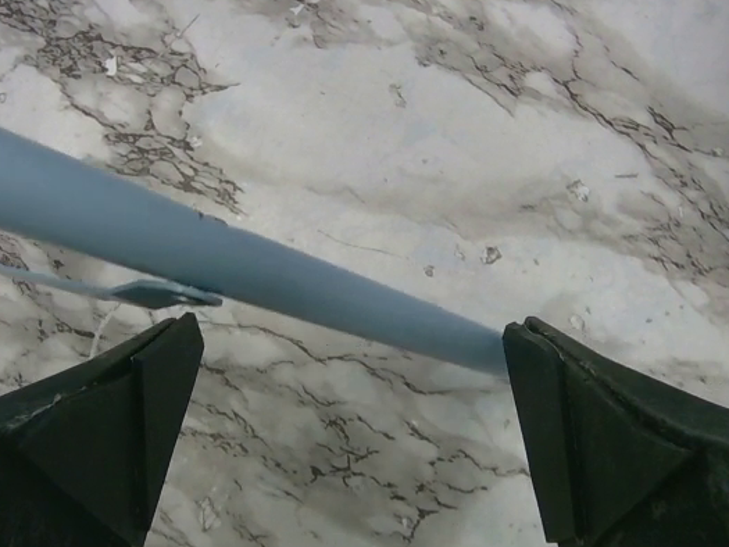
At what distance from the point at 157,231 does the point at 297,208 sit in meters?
0.132

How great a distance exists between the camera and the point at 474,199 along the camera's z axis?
0.219 m

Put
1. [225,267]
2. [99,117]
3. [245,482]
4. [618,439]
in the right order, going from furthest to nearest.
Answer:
[99,117]
[245,482]
[225,267]
[618,439]

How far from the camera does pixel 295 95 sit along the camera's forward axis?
23.2cm

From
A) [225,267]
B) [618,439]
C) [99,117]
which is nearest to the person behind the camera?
[618,439]

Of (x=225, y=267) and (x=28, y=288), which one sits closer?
(x=225, y=267)

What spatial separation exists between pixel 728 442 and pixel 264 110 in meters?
0.209

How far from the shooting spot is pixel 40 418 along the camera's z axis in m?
0.084

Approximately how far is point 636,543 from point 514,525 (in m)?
0.127

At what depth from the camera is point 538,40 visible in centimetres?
23.0

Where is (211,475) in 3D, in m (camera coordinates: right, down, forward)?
(-0.057, 0.075, 0.205)

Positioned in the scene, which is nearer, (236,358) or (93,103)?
(236,358)

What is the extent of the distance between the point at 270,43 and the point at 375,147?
0.068 meters

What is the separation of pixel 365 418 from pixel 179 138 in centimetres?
13.9

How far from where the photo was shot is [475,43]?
0.231m

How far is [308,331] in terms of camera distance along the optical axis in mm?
213

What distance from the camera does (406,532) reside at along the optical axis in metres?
0.197

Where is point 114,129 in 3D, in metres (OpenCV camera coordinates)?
(-0.108, -0.062, 0.233)

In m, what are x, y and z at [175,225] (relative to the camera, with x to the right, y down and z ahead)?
(-0.033, -0.008, 0.095)

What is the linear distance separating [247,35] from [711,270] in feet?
0.709

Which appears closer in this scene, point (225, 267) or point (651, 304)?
point (225, 267)

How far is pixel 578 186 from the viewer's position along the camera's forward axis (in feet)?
0.712

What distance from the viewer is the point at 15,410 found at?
87mm
